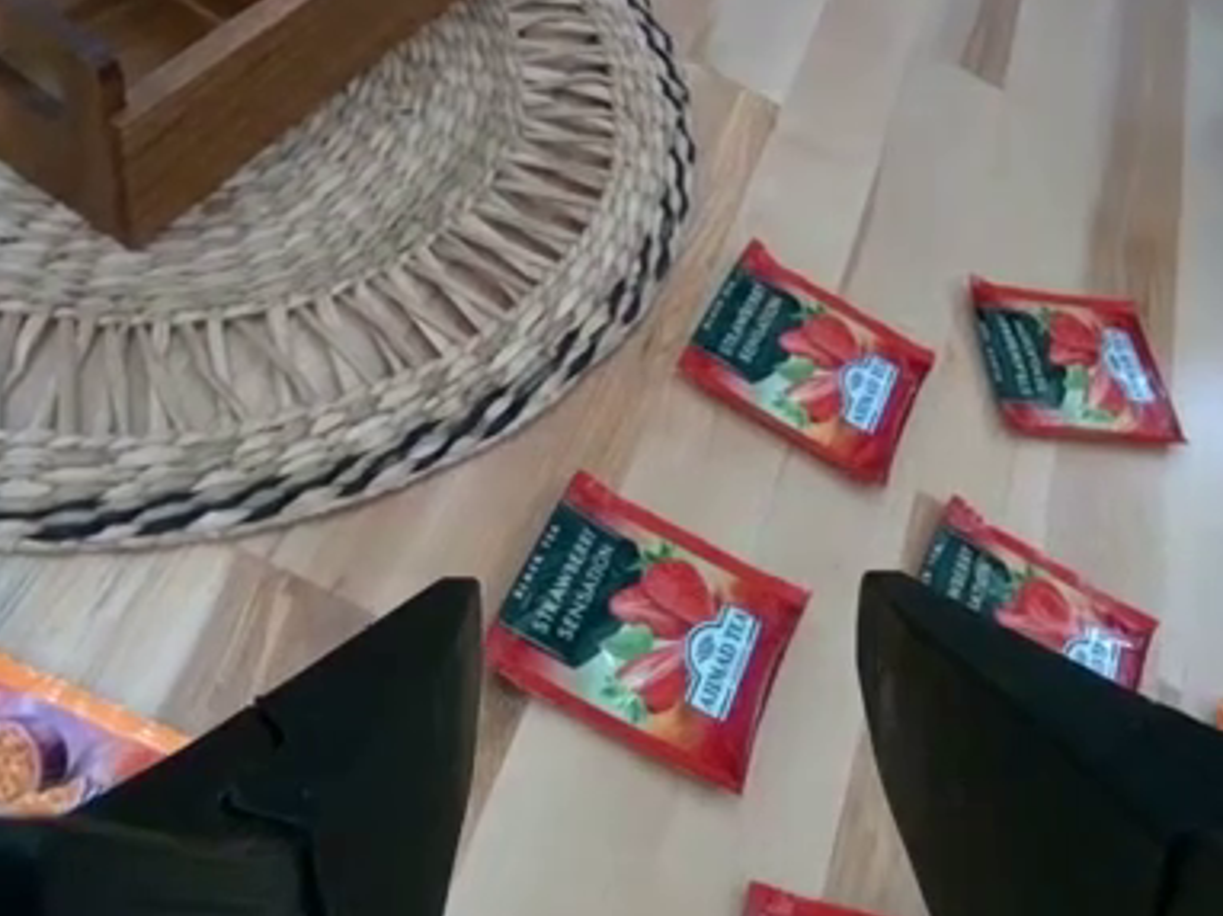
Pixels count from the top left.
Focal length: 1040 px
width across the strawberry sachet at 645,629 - 7.3 cm.
